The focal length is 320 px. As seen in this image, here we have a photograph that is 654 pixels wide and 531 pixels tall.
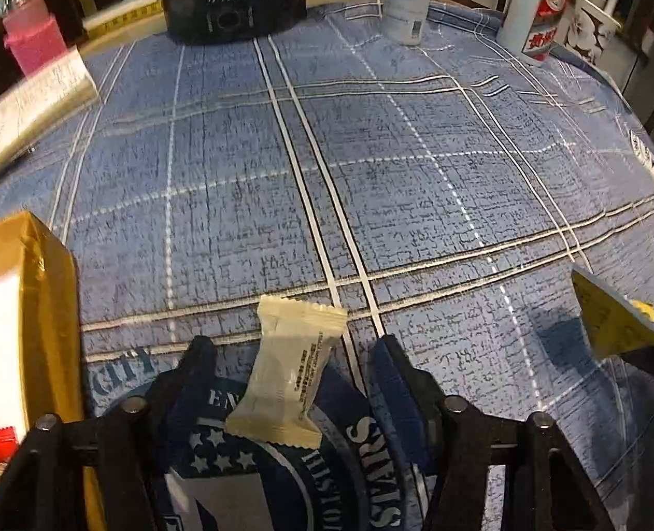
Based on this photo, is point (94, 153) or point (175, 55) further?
point (175, 55)

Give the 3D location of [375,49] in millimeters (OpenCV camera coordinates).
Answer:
(50, -197, 244)

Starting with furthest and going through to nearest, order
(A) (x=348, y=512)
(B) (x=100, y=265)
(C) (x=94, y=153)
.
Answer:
(C) (x=94, y=153), (B) (x=100, y=265), (A) (x=348, y=512)

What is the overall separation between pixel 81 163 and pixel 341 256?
0.604 feet

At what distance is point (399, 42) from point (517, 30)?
0.199 metres

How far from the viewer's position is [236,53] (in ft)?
0.755

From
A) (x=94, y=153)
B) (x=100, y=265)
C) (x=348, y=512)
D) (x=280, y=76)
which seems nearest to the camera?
(x=348, y=512)

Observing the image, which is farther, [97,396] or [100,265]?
[100,265]

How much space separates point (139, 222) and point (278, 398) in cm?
11.4

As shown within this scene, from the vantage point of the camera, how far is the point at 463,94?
22.4 centimetres

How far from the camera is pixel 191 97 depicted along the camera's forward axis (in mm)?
195

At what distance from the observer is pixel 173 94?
19.8cm

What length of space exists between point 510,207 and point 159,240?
0.650 ft

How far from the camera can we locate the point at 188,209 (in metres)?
0.150

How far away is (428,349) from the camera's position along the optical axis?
129mm

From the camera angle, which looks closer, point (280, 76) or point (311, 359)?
point (311, 359)

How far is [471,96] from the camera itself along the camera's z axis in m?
0.223

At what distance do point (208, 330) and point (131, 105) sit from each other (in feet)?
0.633

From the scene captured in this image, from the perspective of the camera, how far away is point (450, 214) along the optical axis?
16.3 centimetres

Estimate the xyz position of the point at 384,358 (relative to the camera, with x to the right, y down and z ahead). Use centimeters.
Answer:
(2.0, 3.2, 10.8)

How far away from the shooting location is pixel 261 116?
0.615 ft

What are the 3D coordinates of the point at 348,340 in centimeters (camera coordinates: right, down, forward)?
(0.9, 3.0, 12.8)

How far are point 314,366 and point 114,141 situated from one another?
0.195 m
